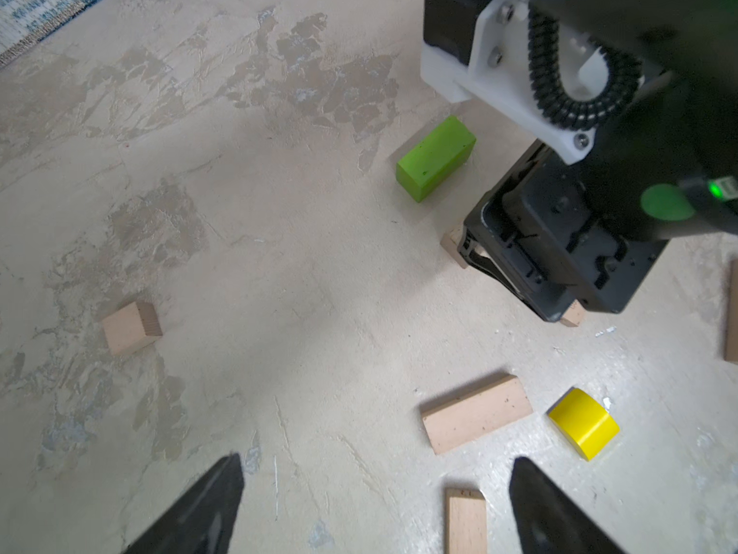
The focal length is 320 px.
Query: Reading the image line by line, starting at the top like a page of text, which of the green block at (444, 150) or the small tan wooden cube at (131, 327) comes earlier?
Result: the green block
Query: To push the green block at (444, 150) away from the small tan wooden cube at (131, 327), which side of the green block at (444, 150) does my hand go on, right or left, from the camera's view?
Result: left
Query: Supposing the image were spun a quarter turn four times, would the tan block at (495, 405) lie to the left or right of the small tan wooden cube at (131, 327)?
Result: right
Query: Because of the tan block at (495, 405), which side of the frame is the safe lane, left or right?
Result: left
